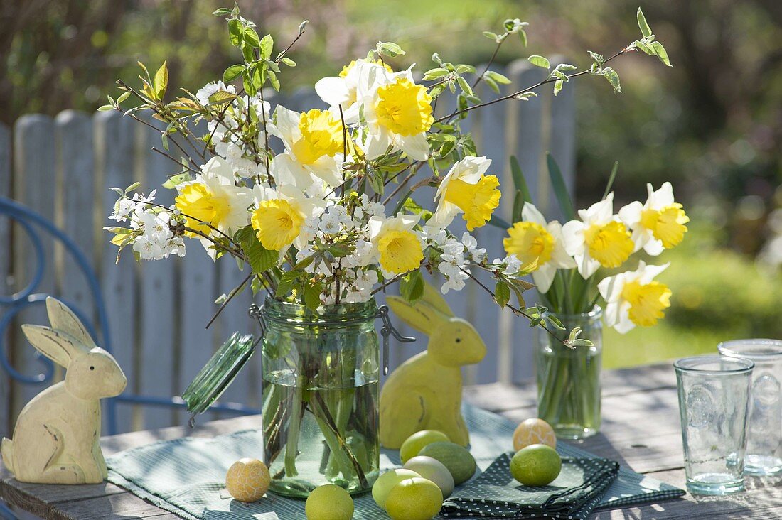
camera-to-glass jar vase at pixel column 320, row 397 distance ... 1.5 metres
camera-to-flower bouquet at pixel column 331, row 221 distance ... 1.3 metres
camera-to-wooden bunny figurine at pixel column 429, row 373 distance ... 1.6 metres
